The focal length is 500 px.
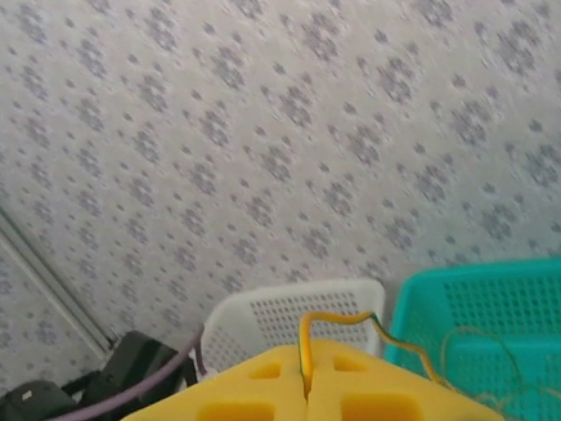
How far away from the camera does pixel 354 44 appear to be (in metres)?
0.486

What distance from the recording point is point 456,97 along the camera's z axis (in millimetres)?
483

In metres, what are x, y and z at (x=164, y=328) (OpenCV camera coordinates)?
(-0.213, 0.217, 0.947)

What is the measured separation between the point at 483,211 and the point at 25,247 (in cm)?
76.8

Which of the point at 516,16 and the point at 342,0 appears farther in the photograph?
the point at 342,0

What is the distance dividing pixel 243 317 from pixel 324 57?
416 mm

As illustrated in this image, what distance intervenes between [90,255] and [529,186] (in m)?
0.702

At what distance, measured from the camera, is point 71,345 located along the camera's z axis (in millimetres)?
981

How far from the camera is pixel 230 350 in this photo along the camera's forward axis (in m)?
0.735

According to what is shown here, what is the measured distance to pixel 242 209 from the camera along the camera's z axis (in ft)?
2.240

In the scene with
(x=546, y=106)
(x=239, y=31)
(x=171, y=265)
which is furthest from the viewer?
(x=171, y=265)

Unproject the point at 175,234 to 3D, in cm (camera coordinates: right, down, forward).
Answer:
(-15.7, 3.6, 76.7)

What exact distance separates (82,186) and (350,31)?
490 mm

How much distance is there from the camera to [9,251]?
2.939ft

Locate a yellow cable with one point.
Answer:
[337,318]

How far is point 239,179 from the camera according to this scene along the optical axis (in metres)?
0.651

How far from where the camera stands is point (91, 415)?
1.339ft

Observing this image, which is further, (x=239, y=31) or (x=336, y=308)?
(x=336, y=308)
